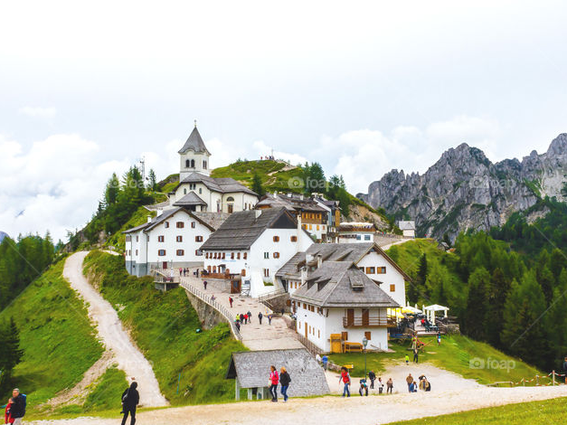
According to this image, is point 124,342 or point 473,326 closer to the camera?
point 124,342

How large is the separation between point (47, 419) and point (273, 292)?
43.9 metres

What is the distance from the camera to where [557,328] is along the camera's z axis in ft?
236

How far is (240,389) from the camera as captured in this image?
107ft

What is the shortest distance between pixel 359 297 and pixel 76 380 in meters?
31.1

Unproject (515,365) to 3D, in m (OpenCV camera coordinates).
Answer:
(24.09, 15.98, 53.51)

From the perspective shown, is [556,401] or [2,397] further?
[2,397]

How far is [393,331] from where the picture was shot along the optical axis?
178 ft

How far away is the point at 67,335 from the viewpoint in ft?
226

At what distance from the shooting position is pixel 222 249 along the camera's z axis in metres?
78.9

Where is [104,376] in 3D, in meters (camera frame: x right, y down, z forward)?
(-18.04, 16.64, 52.97)

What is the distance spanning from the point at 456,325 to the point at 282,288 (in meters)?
23.0

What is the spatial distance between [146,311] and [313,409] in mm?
48688

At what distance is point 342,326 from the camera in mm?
47726

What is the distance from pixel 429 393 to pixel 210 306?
34.1 m

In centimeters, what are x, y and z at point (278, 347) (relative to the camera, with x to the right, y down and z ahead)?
(-38, 1183, 4530)

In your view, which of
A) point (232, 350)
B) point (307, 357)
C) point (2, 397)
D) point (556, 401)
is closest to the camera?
point (556, 401)

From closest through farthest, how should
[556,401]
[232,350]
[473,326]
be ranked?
[556,401] → [232,350] → [473,326]

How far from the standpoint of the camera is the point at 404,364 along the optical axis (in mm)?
44482

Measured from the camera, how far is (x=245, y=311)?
59.9 metres

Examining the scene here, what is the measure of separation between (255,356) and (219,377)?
8446mm

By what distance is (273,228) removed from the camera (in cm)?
7504

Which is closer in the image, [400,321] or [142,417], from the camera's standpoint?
[142,417]
